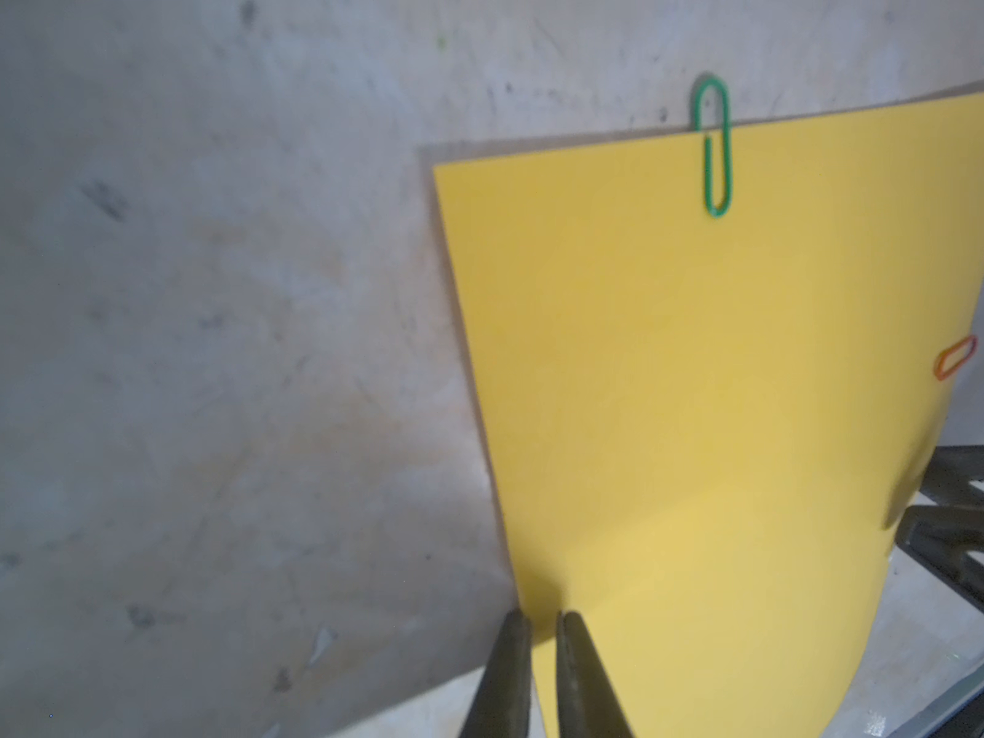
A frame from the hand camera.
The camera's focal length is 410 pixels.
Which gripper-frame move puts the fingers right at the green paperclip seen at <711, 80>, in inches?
1.2 inches right; 4.0 inches up; 0.9 inches forward
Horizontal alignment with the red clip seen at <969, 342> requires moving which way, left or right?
right
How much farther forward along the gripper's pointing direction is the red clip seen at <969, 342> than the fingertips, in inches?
2.4 inches
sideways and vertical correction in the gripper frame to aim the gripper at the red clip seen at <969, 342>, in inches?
5.5 inches right; 1.7 inches up
